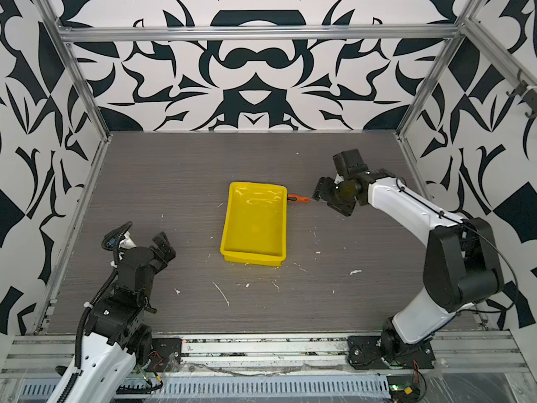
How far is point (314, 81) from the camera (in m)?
1.121
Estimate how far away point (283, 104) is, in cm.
118.6
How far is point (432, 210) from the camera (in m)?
0.535
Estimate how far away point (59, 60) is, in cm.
100.4
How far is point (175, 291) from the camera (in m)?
0.856
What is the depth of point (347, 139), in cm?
126.0
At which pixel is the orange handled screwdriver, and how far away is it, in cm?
(292, 197), 101.5 cm
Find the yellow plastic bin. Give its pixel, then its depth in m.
(254, 225), 0.988 m
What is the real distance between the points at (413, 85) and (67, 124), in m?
1.201
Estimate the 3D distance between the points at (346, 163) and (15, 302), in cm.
88.9
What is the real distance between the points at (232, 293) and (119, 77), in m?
0.799
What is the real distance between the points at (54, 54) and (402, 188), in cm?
104.2
